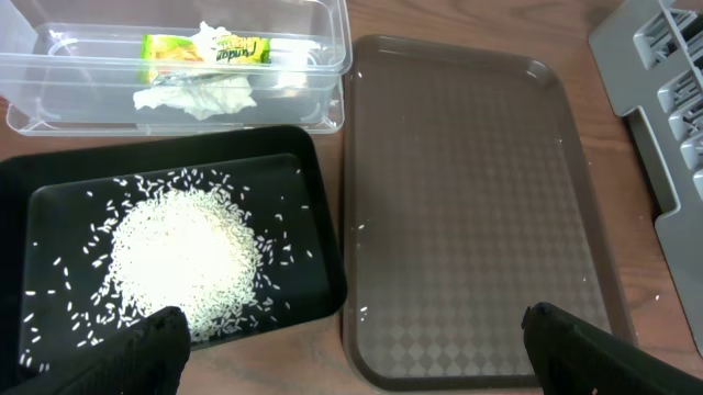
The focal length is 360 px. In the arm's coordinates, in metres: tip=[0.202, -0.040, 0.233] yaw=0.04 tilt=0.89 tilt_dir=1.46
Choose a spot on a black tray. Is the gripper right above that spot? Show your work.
Black tray: pixel (49, 212)
Going straight down, the gripper lands at: (298, 345)
Error right in the picture ≈ -0.231 m
Error up in the picture ≈ 0.105 m
Picture right, in the arm's axes = (cos(yaw), sin(yaw)) = (cos(0.04), sin(0.04)) = (0.999, 0.040)
Picture up, in the arm's axes = (-sin(yaw), cos(yaw)) = (-0.040, 0.999)
Move = error right × picture right + error up × picture up = -0.231 × (0.999, 0.040) + 0.105 × (-0.040, 0.999) = (-0.235, 0.096) m
Target = tip + move = (0.202, -0.040) + (-0.235, 0.096) = (-0.033, 0.056) m
Distance to move = √((-0.235)² + 0.096²) = 0.254 m
Lined up (within 0.02 m)? 0.254 ≥ 0.02, so no
